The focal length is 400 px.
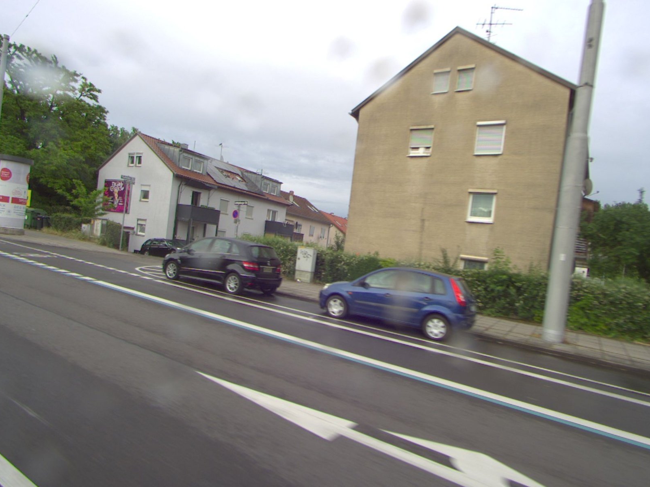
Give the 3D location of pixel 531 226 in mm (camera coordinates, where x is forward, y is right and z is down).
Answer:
(15398, 7978, -628)

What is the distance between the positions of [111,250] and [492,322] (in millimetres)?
20582

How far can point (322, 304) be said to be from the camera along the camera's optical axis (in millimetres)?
10091

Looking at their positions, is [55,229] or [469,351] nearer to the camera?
[469,351]

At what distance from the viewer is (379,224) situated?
1905 cm

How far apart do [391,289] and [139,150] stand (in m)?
30.7

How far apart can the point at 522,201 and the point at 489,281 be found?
4266 millimetres

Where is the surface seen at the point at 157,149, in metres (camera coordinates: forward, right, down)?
(33.19, -13.72, -7.38)

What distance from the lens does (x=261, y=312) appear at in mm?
9539

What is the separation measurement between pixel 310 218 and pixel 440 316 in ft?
141

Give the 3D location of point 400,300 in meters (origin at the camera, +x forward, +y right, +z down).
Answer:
(9.03, 1.72, 1.24)

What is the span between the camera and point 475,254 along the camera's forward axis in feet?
54.0

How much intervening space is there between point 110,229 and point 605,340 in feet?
79.8

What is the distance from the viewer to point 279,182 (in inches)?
1744

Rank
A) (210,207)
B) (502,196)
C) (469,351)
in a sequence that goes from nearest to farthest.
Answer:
(469,351) → (502,196) → (210,207)

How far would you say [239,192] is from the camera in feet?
122

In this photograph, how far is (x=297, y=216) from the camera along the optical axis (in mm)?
49510

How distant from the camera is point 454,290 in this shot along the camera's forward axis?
8.62 m

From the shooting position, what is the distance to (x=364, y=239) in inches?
766

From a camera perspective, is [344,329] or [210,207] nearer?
[344,329]

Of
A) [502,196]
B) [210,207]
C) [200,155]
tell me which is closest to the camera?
[502,196]

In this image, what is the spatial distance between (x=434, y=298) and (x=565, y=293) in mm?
3560
